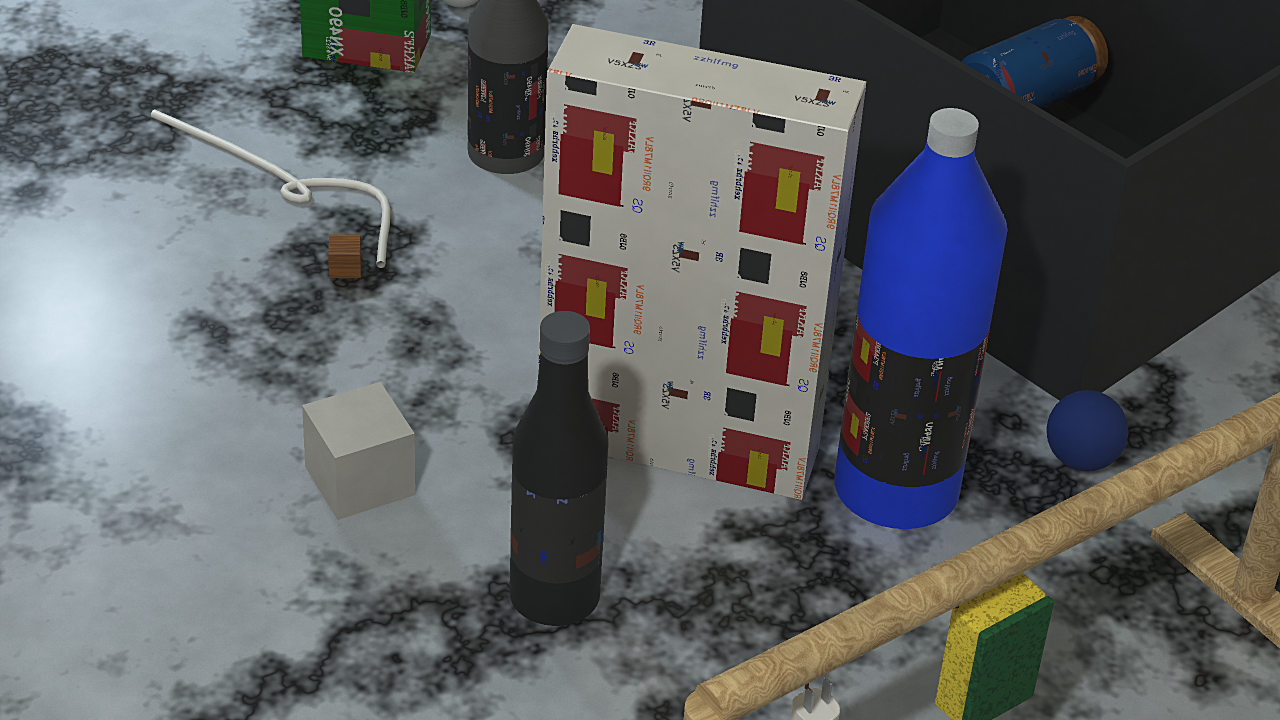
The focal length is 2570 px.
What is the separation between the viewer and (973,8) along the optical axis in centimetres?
218.4

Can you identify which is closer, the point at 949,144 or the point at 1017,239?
the point at 949,144

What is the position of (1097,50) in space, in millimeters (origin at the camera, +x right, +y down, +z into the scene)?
(364, -246, 2045)

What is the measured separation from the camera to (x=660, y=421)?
1.77 m

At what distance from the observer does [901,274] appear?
1624 mm

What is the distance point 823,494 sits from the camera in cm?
178.4

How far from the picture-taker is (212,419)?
1.81 metres

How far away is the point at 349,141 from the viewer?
2.06 meters

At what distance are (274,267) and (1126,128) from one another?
0.71 metres

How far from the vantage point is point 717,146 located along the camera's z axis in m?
1.60

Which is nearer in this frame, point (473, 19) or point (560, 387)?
point (560, 387)

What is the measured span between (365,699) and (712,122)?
423 millimetres

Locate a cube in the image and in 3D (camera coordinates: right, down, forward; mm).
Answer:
(344,256), at (-221, -77, 1921)

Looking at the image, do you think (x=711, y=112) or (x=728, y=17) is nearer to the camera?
(x=711, y=112)

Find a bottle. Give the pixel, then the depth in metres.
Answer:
(921, 333), 1.647 metres

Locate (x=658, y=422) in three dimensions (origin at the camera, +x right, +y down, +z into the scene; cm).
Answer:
(1.3, 4.3, 176.8)

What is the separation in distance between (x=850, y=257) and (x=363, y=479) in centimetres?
45.6

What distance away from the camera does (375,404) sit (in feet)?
5.73

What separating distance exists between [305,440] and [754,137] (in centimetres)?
39.3
